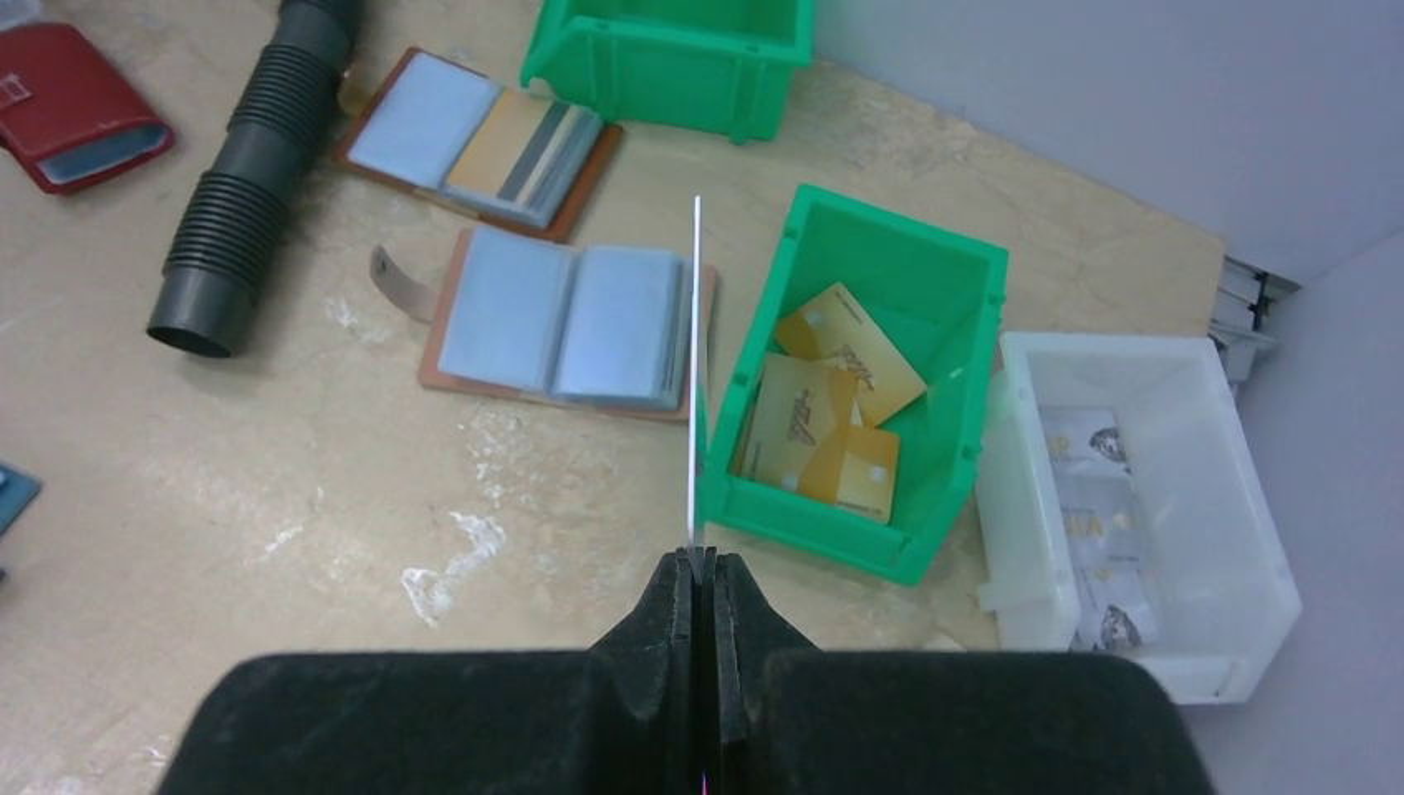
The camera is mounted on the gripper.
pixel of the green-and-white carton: green-and-white carton not found
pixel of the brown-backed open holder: [563, 323]
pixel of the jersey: no jersey in view
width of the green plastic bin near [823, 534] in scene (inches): 4.8
